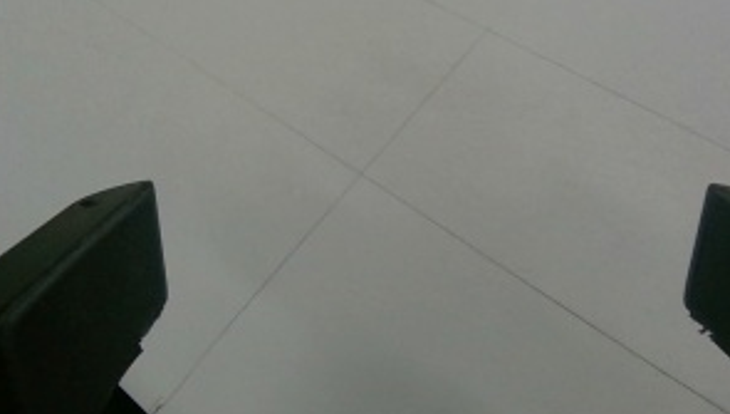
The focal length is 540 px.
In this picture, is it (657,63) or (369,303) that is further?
(657,63)

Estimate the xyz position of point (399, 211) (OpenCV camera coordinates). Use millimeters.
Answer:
(13, 2, 203)

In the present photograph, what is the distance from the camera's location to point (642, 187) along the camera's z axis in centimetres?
20.0

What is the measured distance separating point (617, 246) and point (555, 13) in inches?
4.48

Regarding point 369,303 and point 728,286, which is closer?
point 728,286

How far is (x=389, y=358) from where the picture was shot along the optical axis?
180mm

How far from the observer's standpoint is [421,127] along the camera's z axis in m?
0.218

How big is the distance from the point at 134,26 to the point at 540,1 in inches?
7.55

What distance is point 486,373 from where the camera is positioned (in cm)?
17.6

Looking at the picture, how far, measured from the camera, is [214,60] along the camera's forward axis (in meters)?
0.239

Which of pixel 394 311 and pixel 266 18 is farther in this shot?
pixel 266 18

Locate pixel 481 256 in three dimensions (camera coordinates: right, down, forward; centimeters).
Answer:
(4.2, 1.7, 19.3)

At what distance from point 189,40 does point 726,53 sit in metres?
0.239

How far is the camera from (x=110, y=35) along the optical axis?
0.817 feet

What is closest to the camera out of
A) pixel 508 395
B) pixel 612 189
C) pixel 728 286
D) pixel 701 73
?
pixel 728 286

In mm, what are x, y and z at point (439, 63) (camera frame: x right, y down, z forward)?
(33, -63, 232)

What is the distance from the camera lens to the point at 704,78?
0.220m

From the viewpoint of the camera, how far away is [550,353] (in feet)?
0.582

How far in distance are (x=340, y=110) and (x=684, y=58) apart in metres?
0.150

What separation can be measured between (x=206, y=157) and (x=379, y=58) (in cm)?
8.6

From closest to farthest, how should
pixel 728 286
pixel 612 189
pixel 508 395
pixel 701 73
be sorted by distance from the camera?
pixel 728 286, pixel 508 395, pixel 612 189, pixel 701 73

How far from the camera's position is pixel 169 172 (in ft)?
0.708
